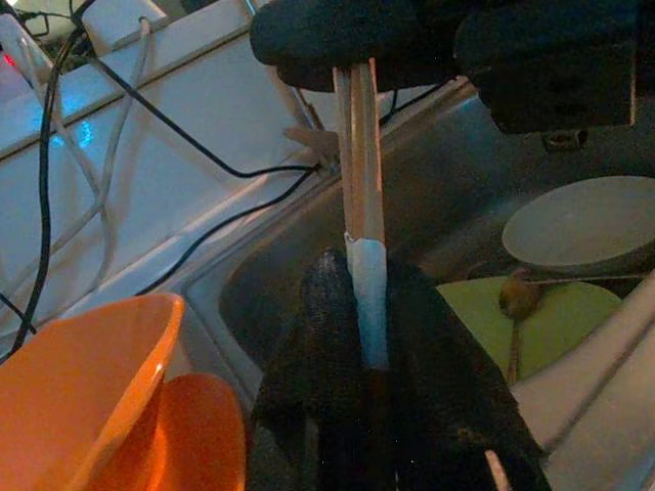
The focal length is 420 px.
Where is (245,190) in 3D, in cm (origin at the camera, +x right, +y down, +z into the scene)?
(-10.9, -7.6, 54.3)

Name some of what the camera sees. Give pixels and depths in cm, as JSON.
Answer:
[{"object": "spoon", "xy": [518, 298], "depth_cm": 41.3}, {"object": "green plate", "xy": [542, 318], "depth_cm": 38.2}]

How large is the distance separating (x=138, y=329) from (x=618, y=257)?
0.414 metres

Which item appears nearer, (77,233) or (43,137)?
(43,137)

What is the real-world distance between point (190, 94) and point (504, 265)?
42.7 centimetres

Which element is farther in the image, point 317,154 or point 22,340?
point 317,154

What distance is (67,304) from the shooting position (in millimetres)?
468

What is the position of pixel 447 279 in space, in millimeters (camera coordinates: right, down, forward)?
(152, 40, 518)

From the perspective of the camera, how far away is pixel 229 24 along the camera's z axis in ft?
1.604

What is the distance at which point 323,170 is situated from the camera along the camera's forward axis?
54.7cm

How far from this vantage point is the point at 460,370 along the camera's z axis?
63 mm

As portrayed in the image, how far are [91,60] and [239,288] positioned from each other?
285 millimetres

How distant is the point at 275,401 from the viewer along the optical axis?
0.061 m

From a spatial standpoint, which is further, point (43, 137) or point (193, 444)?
point (43, 137)

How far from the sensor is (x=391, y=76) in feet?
0.399

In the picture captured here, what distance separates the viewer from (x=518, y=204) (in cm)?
55.0

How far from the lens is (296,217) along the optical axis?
1.574 ft

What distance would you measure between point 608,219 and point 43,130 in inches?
22.68
